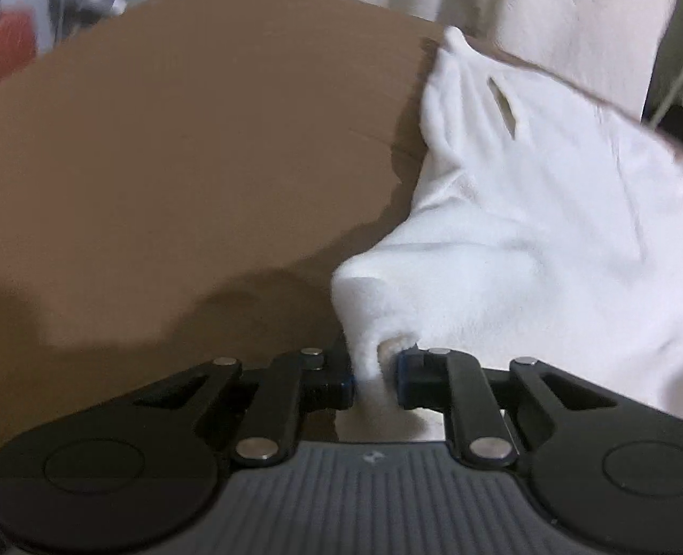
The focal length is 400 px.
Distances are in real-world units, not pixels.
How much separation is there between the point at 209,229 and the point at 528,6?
793mm

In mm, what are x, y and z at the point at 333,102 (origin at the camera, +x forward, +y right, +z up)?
(363, -10, 169)

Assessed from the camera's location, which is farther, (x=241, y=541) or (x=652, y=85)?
(x=652, y=85)

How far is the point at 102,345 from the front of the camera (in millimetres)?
191

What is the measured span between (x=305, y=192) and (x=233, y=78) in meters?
0.186

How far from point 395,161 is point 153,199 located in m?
0.193

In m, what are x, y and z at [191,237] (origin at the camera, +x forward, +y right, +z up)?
(0.242, -0.096, 0.025)

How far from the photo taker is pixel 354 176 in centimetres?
30.0

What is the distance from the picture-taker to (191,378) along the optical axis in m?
0.093

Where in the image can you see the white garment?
(552, 208)

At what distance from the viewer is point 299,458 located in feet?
0.212

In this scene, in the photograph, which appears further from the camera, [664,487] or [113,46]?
[113,46]

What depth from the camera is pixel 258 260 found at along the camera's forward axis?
24.1 centimetres

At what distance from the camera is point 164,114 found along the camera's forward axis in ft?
1.024

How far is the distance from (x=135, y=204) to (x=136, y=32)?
348 mm

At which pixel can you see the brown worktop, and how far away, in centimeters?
(179,150), 28.7 centimeters

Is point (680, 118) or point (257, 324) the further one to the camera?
point (680, 118)

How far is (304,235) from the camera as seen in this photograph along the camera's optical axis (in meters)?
0.258

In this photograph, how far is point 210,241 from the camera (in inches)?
9.59
